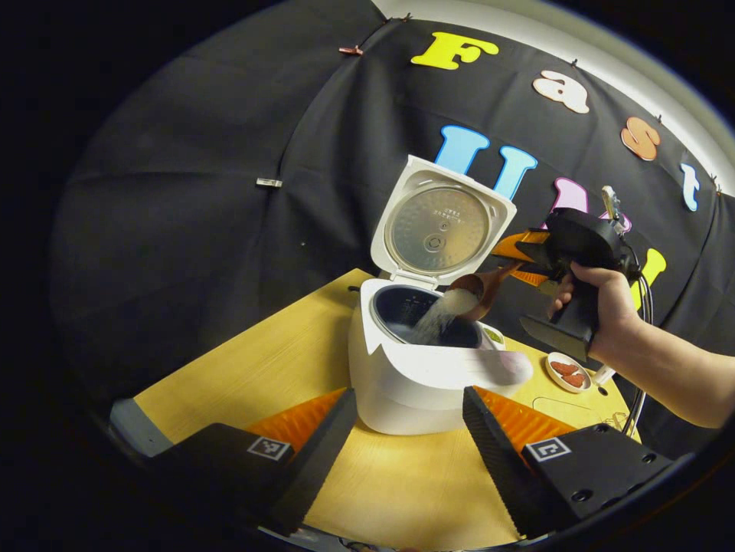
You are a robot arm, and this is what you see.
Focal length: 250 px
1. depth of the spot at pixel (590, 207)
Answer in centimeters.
about 53.3 centimeters
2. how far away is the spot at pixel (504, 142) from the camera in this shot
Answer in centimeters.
about 59.5 centimeters
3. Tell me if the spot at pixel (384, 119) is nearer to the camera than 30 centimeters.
no
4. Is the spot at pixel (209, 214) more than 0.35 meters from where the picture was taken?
yes
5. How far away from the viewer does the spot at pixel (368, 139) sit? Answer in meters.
about 0.713 meters
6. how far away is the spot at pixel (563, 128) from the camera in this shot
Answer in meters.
about 0.479 meters
